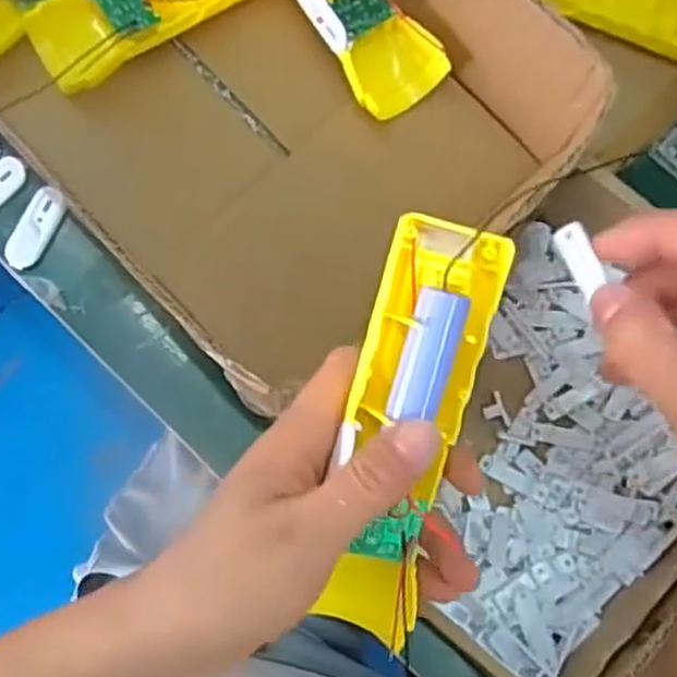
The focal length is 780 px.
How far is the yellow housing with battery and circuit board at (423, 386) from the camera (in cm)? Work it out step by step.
Edge pixels: (459, 224), (350, 626)
True span ~ 15.7 cm
Span in the image = sqrt((459 - 350)**2 + (626 - 224)**2) = 417 px
Depth = focal length * true span / span in the image = 780 * 15.7 / 417 = 29.4 cm
